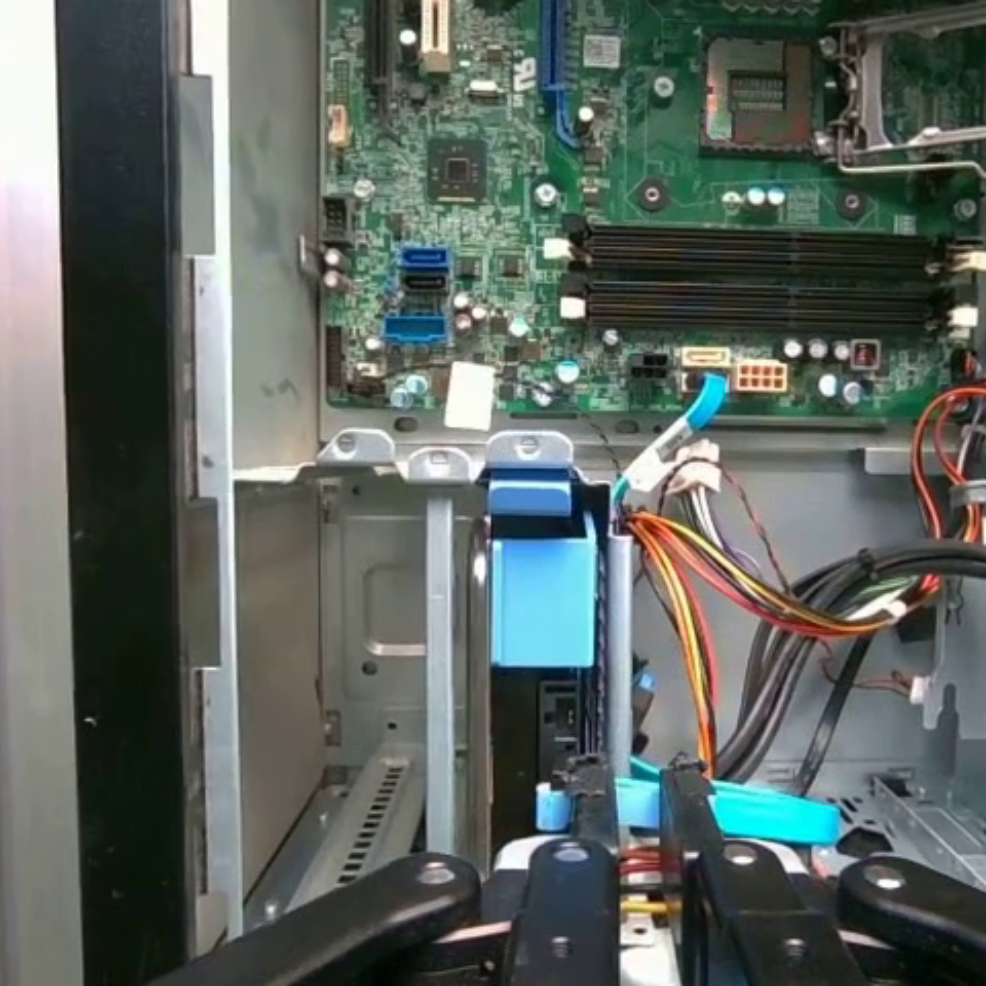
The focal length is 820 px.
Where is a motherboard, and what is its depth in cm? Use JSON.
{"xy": [584, 196], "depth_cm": 30.1}
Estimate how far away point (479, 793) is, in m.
0.174
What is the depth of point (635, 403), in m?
0.308
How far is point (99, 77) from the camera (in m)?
0.139
